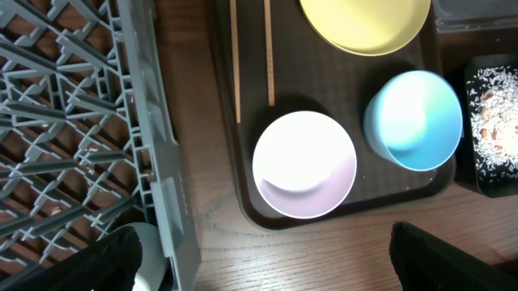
(1) is the yellow plate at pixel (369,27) more right than the gripper fingers
Return a boolean.
Solution: True
(2) From the fingertips, how far forward (along the gripper axis) is the yellow plate?
Solution: 12.5 in.
(3) How should the TCP move vertically in its camera image, up or down, to point straight at the yellow plate?
Solution: Up.
